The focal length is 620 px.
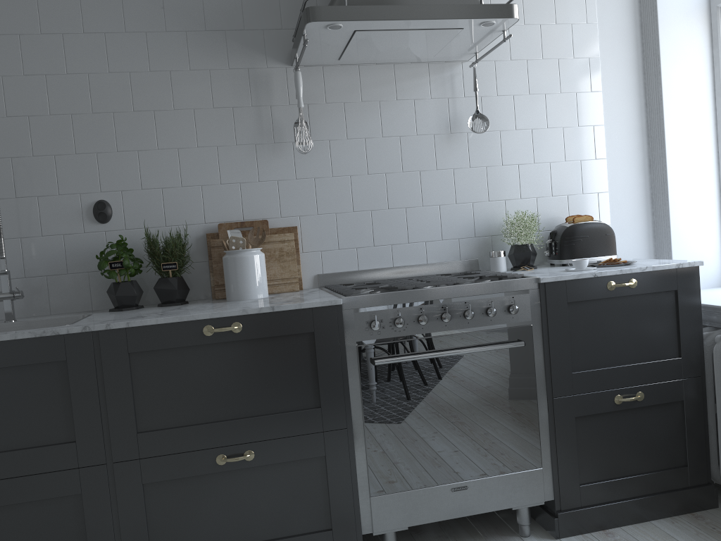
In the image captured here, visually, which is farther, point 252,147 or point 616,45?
point 616,45

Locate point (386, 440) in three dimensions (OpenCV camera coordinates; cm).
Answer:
(10, 63, 232)

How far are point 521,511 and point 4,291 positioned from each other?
2228 mm

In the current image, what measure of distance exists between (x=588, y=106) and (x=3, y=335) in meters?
2.73

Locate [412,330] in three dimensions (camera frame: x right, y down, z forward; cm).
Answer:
(20, 22, 233)

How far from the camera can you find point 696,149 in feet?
10.3

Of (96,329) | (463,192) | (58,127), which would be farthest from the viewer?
(463,192)

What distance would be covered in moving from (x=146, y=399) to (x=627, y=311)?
1.86 m

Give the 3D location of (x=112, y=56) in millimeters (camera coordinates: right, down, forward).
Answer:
(-1053, -907, 2650)

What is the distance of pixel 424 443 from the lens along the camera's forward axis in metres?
2.35

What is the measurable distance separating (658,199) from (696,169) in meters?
0.23

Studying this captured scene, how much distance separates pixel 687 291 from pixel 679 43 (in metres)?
1.35

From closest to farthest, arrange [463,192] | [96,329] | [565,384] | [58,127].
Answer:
[96,329]
[565,384]
[58,127]
[463,192]

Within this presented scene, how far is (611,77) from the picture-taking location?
3.12m

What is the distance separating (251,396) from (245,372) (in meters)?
0.09

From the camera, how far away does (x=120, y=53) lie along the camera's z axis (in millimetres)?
2656

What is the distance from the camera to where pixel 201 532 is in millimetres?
2198

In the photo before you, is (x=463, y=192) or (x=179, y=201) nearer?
(x=179, y=201)

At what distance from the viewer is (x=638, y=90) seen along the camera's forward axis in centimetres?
315

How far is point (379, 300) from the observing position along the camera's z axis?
2297mm

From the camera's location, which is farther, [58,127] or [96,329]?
[58,127]

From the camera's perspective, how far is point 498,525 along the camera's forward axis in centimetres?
261

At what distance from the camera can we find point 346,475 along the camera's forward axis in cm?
228
